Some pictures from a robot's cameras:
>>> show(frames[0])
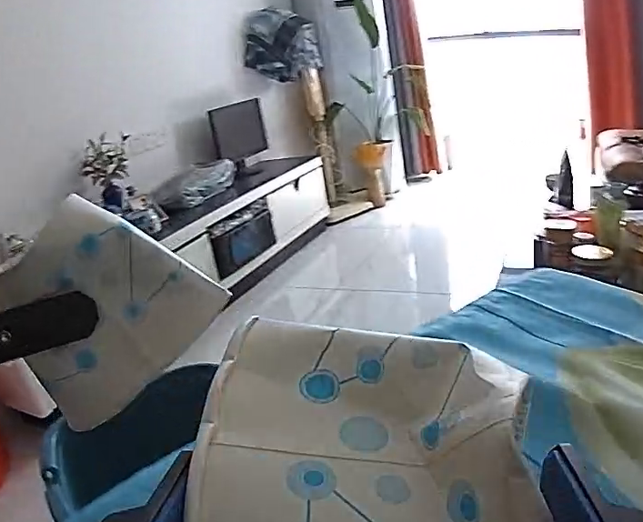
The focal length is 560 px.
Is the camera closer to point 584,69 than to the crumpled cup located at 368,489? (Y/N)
N
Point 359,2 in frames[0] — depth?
3.43 m
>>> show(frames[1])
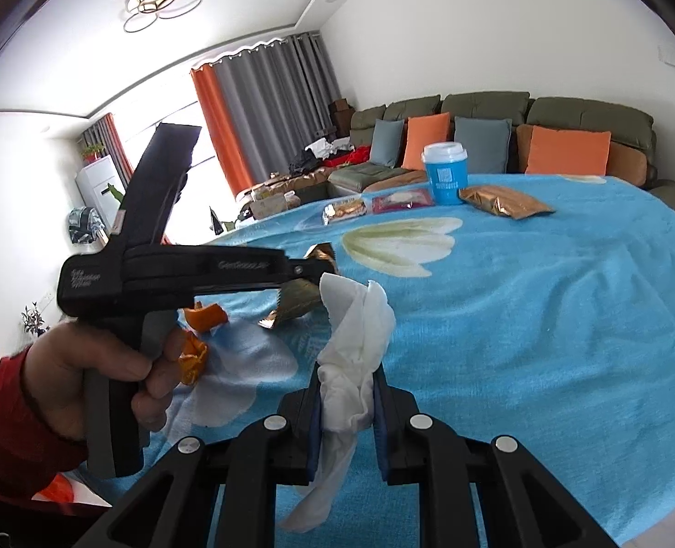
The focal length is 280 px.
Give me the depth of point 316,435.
0.08 m
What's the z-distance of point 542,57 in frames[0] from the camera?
3.62 m
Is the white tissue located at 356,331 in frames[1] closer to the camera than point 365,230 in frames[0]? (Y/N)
Y
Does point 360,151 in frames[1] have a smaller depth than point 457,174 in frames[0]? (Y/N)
Y
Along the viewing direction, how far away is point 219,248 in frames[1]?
0.12 m
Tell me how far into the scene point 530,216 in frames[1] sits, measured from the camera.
0.26 m
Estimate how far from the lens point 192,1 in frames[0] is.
2.72 m
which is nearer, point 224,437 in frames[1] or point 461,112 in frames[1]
point 224,437 in frames[1]
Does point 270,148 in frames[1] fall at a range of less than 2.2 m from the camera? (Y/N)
N
